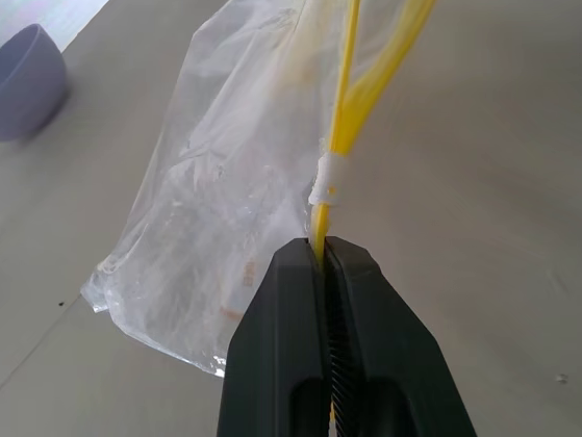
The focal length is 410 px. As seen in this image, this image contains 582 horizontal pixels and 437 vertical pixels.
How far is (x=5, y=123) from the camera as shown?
40.2cm

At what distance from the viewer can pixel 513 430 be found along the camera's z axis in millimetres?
101

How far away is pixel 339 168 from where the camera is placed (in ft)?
0.331

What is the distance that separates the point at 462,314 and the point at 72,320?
0.194 metres

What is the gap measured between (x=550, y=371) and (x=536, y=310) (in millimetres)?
16

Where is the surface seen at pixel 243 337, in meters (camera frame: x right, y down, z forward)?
(-0.008, 0.019, 0.066)

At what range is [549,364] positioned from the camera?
0.104 metres

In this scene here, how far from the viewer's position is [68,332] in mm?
213

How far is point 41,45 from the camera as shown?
0.400 m

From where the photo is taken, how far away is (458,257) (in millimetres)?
128

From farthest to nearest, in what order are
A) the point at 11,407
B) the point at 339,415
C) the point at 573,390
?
1. the point at 11,407
2. the point at 573,390
3. the point at 339,415

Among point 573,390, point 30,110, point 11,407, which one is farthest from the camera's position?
point 30,110

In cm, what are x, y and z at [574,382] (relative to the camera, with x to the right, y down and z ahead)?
(6.8, 3.9, 10.0)

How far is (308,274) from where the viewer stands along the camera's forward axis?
2.94 inches

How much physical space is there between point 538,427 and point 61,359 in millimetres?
208

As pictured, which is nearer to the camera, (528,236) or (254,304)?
(254,304)

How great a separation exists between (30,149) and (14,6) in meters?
0.456

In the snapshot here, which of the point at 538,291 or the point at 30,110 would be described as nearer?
the point at 538,291

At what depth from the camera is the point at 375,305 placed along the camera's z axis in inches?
2.72

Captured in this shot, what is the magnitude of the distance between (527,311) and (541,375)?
0.016 m

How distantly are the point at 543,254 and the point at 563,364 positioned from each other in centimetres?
3.0

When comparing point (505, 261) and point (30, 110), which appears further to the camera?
point (30, 110)

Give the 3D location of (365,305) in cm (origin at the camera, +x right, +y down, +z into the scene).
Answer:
(1.2, 1.4, 6.9)
